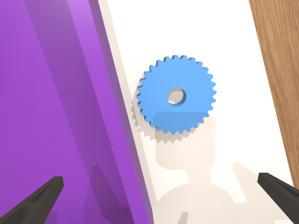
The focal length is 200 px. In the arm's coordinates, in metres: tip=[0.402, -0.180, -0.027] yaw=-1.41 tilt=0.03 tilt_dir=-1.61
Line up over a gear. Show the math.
Gear: pixel (170, 80)
Where the gripper would land: (151, 139)
Offset right in the picture ~ 0.011 m
Offset up in the picture ~ 0.043 m
Picture right, in the arm's axes = (cos(yaw), sin(yaw)) = (cos(-1.41), sin(-1.41)) = (0.160, -0.987)
Picture up, in the arm's axes = (-sin(yaw), cos(yaw)) = (0.987, 0.160)
Move = offset right * picture right + offset up * picture up = 0.011 * (0.160, -0.987) + 0.043 * (0.987, 0.160) = (0.044, -0.004) m
New position = tip + move = (0.402, -0.180) + (0.044, -0.004) = (0.446, -0.184) m
Distance to move = sqrt(0.044**2 + (-0.004)**2) = 0.044 m
Lined up before moving (within 0.02 m)? 0.044 >= 0.02, so no
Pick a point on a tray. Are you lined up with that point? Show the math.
Tray: pixel (35, 135)
Where the gripper would land: (151, 139)
Offset right in the picture ~ -0.080 m
Offset up in the picture ~ 0.007 m
Picture right, in the arm's axes = (cos(yaw), sin(yaw)) = (cos(-1.41), sin(-1.41)) = (0.160, -0.987)
Picture up, in the arm's axes = (-sin(yaw), cos(yaw)) = (0.987, 0.160)
Move = offset right * picture right + offset up * picture up = -0.080 * (0.160, -0.987) + 0.007 * (0.987, 0.160) = (-0.006, 0.080) m
New position = tip + move = (0.402, -0.180) + (-0.006, 0.080) = (0.396, -0.100) m
Distance to move = sqrt((-0.006)**2 + 0.080**2) = 0.080 m
Lined up (within 0.02 m)? 0.080 >= 0.02, so no
